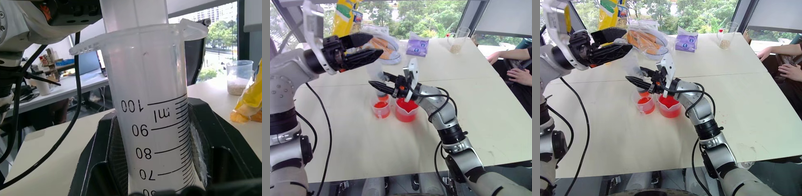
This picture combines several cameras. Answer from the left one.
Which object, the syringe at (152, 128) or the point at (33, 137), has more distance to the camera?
point at (33, 137)
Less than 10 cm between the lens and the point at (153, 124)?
yep
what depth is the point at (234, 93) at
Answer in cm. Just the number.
55.1
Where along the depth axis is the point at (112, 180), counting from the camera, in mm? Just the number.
62
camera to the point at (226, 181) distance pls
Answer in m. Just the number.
0.062
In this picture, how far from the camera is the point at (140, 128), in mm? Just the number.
73
